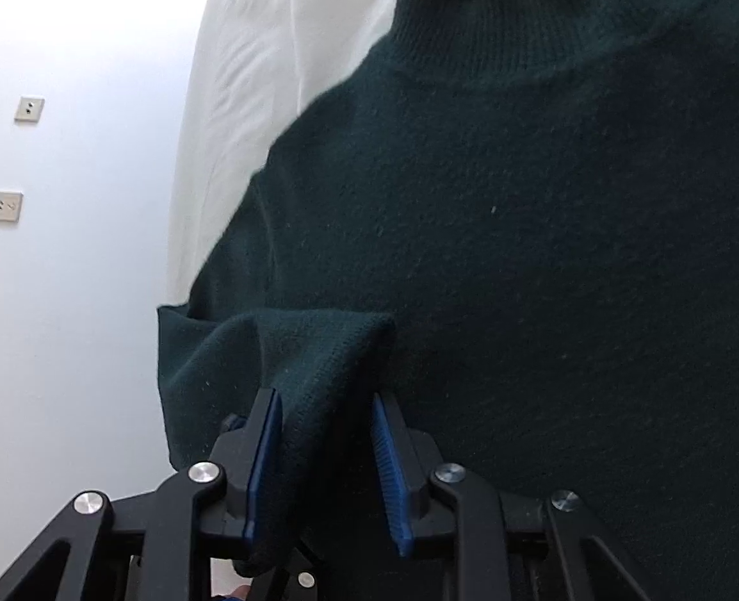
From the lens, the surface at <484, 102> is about 13 centimeters away.
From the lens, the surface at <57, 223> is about 85 centimeters away.
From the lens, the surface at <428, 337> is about 14 centimeters away.
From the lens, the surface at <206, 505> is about 7 centimeters away.
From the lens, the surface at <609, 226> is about 10 centimeters away.
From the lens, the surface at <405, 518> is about 7 centimeters away.
